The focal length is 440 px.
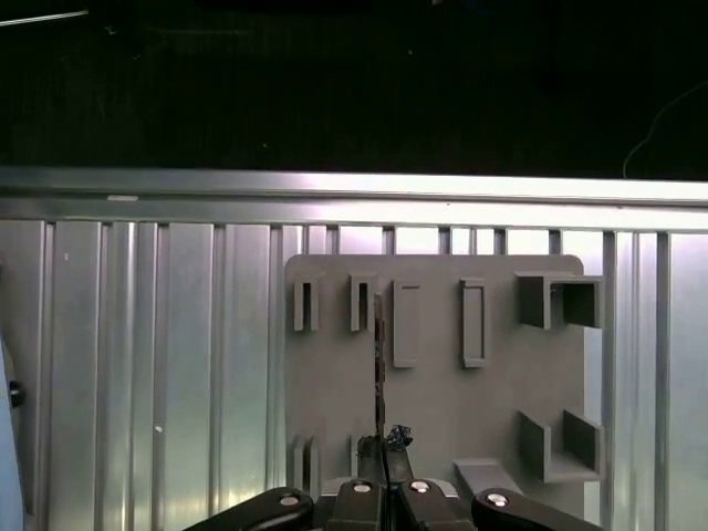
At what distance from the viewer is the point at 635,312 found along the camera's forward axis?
0.312m

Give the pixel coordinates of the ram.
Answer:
(378, 365)

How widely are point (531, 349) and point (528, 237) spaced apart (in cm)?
7.8

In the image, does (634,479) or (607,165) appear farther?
(607,165)

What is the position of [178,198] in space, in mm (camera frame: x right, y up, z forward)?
(-121, 51, 305)

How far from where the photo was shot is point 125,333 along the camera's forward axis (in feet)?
0.995

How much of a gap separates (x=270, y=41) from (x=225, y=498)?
1.086m

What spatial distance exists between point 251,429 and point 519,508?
0.777ft

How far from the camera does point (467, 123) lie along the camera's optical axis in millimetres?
1101

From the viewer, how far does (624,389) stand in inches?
12.25

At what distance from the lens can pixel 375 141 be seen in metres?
1.095

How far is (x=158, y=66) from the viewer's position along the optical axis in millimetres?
1088

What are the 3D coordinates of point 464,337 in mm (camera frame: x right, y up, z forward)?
(74, -44, 293)

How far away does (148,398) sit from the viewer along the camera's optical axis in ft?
0.996

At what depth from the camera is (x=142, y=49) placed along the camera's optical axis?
108.8cm

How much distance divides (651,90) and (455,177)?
1.138m

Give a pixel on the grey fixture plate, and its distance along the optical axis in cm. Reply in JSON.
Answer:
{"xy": [443, 419], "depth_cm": 30.1}

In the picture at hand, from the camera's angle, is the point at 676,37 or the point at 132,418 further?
the point at 676,37

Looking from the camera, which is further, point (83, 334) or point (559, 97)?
point (559, 97)
